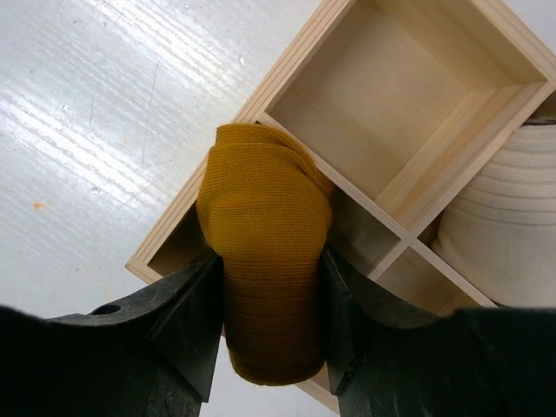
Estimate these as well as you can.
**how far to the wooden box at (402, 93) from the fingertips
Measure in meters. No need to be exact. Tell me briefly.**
Close to 0.09m.

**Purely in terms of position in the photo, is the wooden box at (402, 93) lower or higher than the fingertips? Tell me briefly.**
In the photo, the wooden box at (402, 93) appears higher than the fingertips.

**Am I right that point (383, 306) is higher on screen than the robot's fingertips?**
No.

